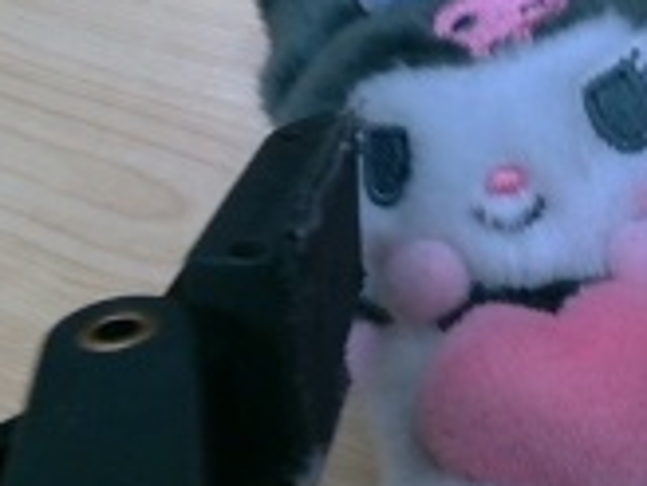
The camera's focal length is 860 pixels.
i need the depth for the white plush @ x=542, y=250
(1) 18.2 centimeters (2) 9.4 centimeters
2
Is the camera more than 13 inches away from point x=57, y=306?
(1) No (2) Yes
1
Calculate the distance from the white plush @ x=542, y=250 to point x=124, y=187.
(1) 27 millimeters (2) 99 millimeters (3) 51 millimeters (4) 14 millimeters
2
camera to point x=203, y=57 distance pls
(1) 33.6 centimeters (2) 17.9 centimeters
2
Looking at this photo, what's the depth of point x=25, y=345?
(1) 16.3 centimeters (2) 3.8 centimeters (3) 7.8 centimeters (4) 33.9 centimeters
1
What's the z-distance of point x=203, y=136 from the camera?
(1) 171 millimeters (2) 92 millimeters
1
